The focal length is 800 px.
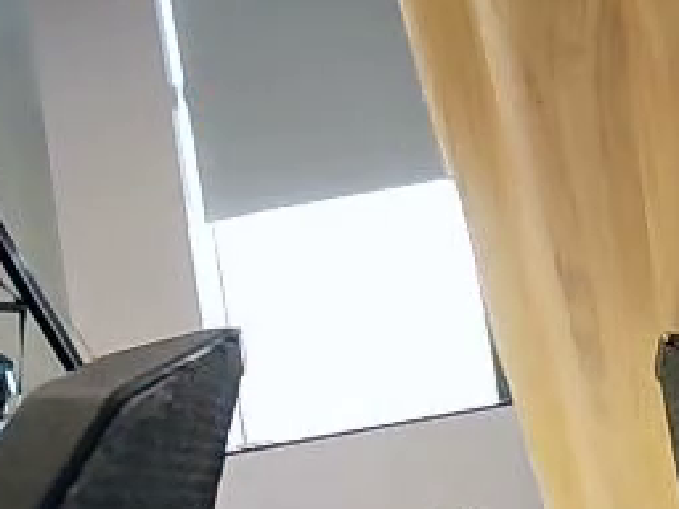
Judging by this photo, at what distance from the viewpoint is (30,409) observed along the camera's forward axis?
0.257 feet

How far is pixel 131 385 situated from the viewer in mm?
76

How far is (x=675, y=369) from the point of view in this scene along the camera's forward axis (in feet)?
0.276

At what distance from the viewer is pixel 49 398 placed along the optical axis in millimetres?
80
